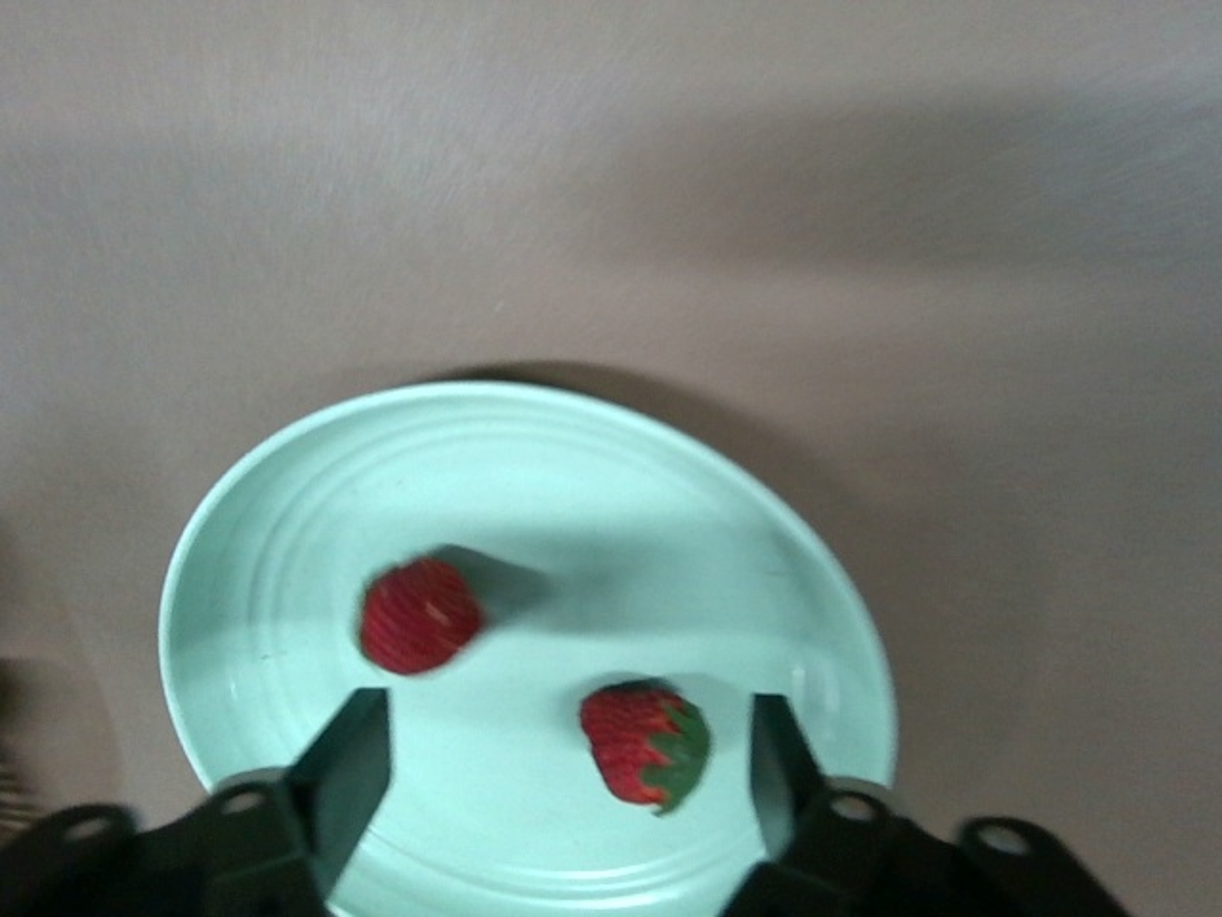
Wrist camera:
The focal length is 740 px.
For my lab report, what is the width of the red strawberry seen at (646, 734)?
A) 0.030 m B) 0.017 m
A
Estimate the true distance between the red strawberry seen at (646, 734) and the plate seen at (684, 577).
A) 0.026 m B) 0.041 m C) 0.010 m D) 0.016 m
B
